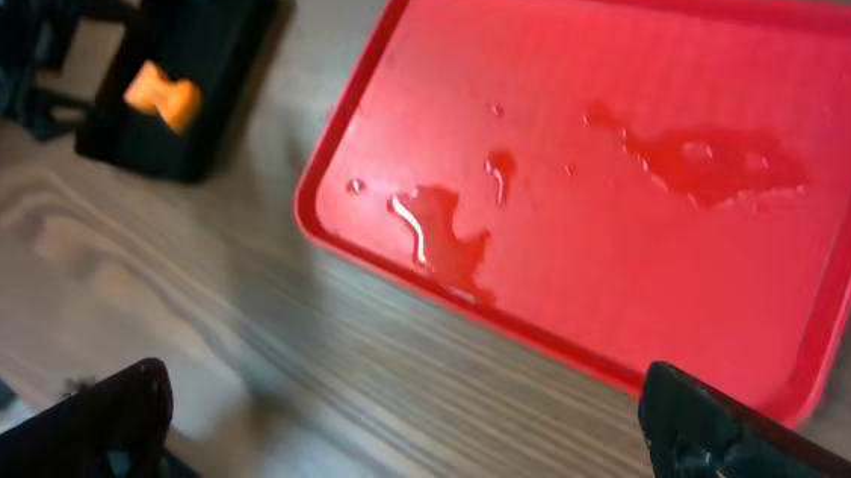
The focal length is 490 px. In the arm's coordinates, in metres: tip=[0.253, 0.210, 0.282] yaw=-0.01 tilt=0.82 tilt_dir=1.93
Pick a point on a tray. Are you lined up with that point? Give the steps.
Tray: at (599, 168)
Where the gripper would land, going straight down: (551, 373)
Offset right in the picture ≈ 0.048 m
Offset up in the picture ≈ 0.150 m
Picture right, in the arm's axes = (cos(yaw), sin(yaw)) = (cos(-0.01), sin(-0.01)) = (1.000, -0.010)
Picture up, in the arm's axes = (-sin(yaw), cos(yaw)) = (0.010, 1.000)
Move = offset right × picture right + offset up × picture up = 0.048 × (1.000, -0.010) + 0.150 × (0.010, 1.000) = (0.050, 0.150) m
Target = tip + move = (0.253, 0.210) + (0.050, 0.150) = (0.303, 0.360) m
Length of the move = √(0.050² + 0.150²) = 0.158 m
Lined up (within 0.02 m)? 0.158 ≥ 0.02, so no
